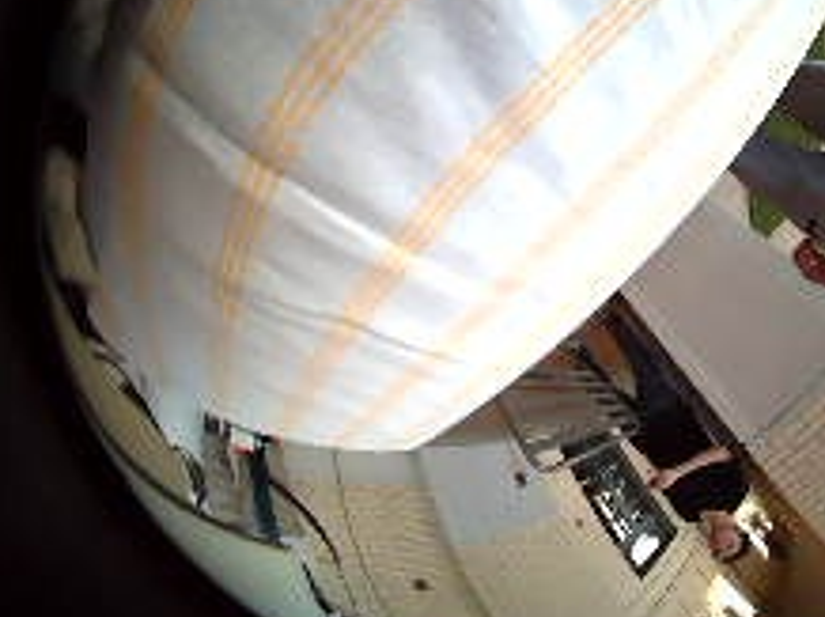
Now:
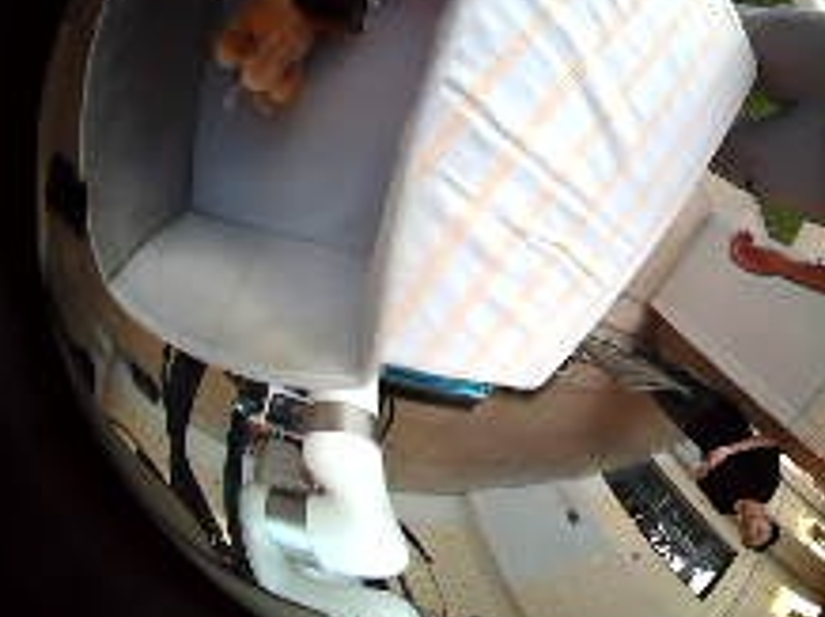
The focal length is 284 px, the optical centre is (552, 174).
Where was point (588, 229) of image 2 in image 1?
[416, 294]
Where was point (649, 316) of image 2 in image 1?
[614, 297]
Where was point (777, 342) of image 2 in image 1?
[750, 353]
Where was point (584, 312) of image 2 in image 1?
[457, 399]
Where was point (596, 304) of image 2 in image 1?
[479, 390]
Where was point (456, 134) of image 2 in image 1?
out of view
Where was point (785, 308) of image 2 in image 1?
[764, 317]
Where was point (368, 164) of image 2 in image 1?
out of view
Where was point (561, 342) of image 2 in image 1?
[426, 425]
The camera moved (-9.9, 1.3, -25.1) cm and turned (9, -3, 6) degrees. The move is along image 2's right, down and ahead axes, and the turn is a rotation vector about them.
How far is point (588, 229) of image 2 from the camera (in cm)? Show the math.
Same point in image 1: (416, 294)
Lens distortion: too large to triangulate
Estimated depth: about 36.8 cm
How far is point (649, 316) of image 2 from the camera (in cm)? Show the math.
Same point in image 1: (614, 297)
Lens distortion: too large to triangulate
Estimated depth: about 184.2 cm
